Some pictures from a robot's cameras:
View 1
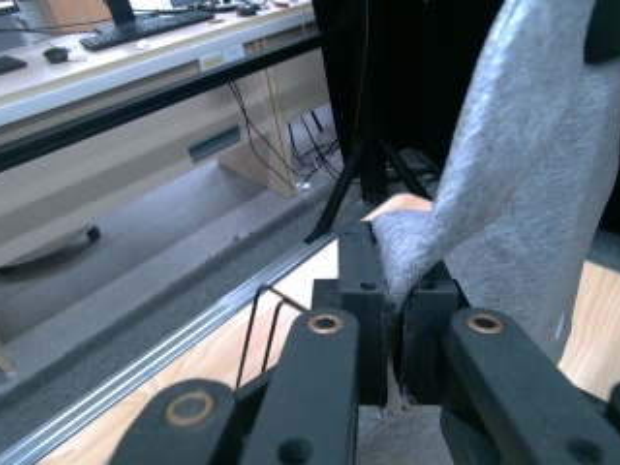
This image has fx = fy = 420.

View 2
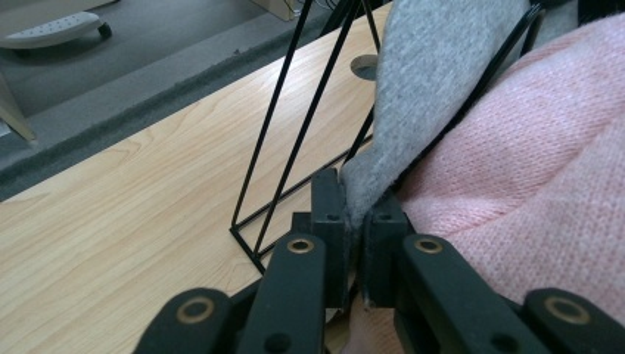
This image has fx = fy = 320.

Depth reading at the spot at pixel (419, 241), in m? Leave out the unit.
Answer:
0.07
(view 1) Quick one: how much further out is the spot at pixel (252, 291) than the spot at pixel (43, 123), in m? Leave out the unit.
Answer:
0.32
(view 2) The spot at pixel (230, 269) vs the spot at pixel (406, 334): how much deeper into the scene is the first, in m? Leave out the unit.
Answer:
0.16
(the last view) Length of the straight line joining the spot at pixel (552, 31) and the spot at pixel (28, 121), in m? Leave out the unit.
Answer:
1.52
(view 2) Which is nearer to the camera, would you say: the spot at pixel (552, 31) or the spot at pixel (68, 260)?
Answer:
spot at pixel (552, 31)
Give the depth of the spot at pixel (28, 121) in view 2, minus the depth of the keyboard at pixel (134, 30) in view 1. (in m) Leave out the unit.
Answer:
-0.28
